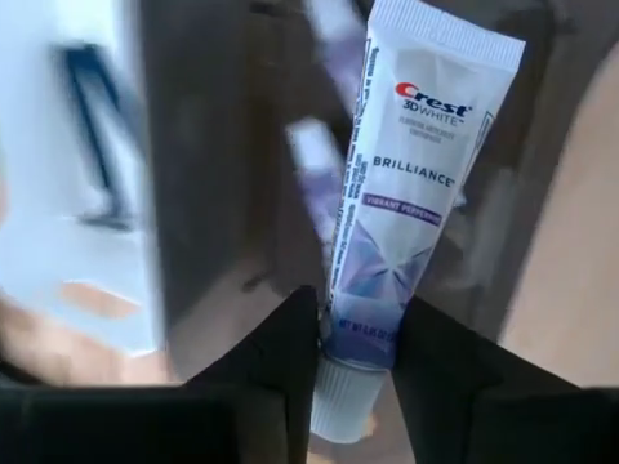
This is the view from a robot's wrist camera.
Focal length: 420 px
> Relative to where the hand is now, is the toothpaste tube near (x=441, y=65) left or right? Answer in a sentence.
In the photo, the toothpaste tube near (x=441, y=65) is found to the right of the gripper.
